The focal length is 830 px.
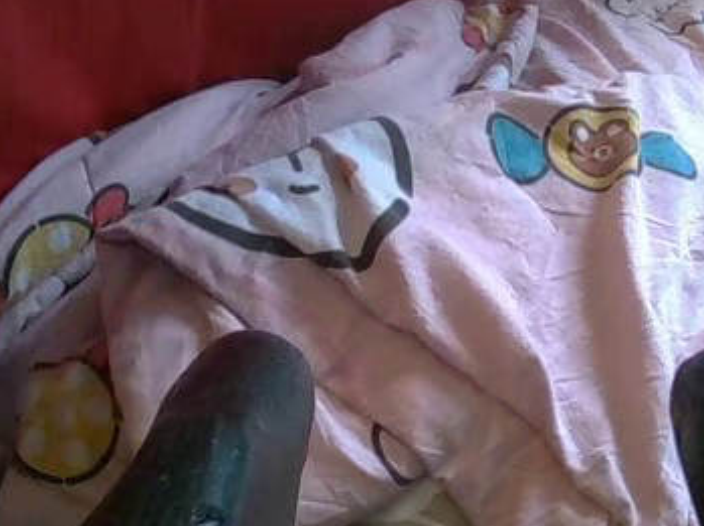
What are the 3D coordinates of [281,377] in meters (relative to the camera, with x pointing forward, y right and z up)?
(0.095, -0.008, -0.014)

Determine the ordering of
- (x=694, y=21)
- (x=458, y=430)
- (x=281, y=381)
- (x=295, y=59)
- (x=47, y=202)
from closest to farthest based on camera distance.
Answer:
1. (x=281, y=381)
2. (x=458, y=430)
3. (x=47, y=202)
4. (x=295, y=59)
5. (x=694, y=21)

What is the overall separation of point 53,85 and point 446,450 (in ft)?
1.039

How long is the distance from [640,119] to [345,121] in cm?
21.3

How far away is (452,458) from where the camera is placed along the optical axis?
0.437 metres

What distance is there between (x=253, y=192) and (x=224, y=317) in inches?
3.08

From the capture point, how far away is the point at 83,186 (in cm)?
53.4

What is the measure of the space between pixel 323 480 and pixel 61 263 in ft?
0.690

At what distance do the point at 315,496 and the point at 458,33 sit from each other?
1.522 feet

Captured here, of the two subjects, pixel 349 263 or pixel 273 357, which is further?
pixel 349 263

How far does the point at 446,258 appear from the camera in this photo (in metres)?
0.469

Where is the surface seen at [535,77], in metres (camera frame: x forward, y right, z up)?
(0.705, 0.157, 0.160)

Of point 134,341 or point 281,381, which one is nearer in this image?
point 281,381

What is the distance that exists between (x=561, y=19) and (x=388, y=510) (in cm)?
56.9

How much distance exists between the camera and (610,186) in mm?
530

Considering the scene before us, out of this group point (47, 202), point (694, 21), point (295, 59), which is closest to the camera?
point (47, 202)

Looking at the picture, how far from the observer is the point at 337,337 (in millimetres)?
464

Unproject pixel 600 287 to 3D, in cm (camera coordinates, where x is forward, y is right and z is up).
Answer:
(48.2, 14.9, -1.5)

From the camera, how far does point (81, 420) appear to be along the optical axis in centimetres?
45.6

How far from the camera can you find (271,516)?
7.9cm

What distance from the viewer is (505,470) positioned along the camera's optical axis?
0.429 m

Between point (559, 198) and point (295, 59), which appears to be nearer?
point (559, 198)

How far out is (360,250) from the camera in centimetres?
47.2
